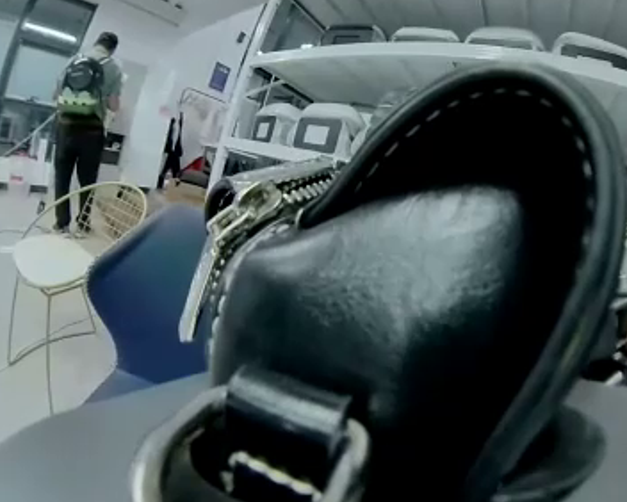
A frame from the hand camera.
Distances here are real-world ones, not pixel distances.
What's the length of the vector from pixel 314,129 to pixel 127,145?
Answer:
About 10.7 feet apart.
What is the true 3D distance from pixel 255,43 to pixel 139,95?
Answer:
I get 9.6 feet.
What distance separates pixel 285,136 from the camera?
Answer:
4.0 feet or so.
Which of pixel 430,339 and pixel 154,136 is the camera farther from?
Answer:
I think pixel 154,136.
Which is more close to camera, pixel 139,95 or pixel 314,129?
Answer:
The nearer one is pixel 314,129.
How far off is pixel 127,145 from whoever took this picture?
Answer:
Around 10.1 feet.
